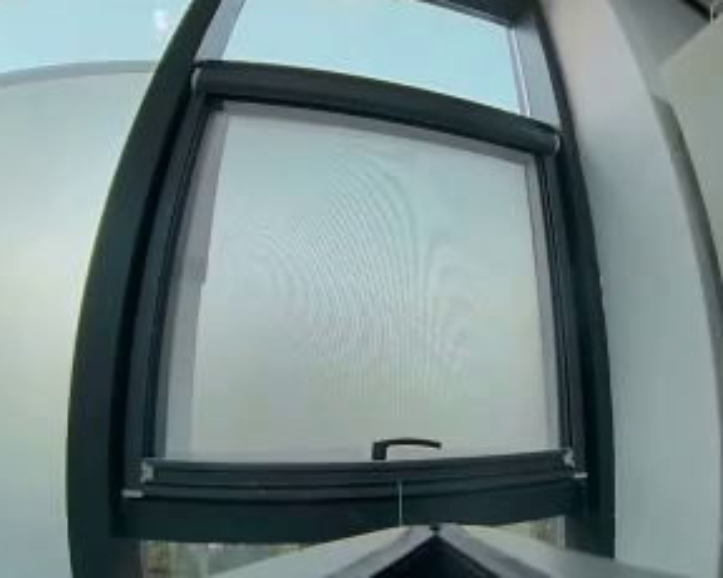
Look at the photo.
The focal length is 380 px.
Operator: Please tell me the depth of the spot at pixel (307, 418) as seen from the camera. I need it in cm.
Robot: The spot at pixel (307, 418) sits 66.1 cm from the camera.
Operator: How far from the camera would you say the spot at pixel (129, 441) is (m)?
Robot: From the viewpoint of this photo, the spot at pixel (129, 441) is 0.536 m away.
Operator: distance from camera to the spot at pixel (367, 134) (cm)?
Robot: From where the picture was taken, the spot at pixel (367, 134) is about 88.8 cm away.
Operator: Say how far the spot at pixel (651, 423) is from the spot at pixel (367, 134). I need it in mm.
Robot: Measured in 3D, the distance from the spot at pixel (651, 423) to the spot at pixel (367, 134) is 861 mm.
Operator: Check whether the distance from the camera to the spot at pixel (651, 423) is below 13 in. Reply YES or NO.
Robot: NO
